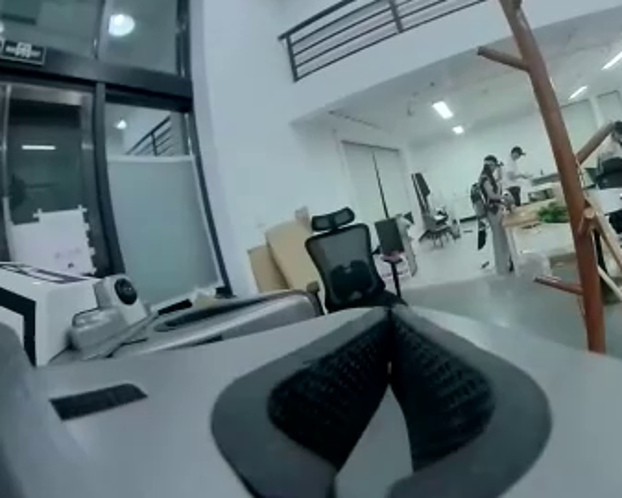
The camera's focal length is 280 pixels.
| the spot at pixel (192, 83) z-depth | 2.82 metres |
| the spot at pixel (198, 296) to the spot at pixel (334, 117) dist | 3.57 metres |
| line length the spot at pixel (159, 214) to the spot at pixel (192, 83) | 1.48 metres |
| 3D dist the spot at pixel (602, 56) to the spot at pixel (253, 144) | 5.70 metres |
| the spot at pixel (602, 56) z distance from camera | 2.15 metres |
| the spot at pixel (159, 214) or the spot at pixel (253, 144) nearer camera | the spot at pixel (159, 214) |
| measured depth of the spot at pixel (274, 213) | 3.33 metres |
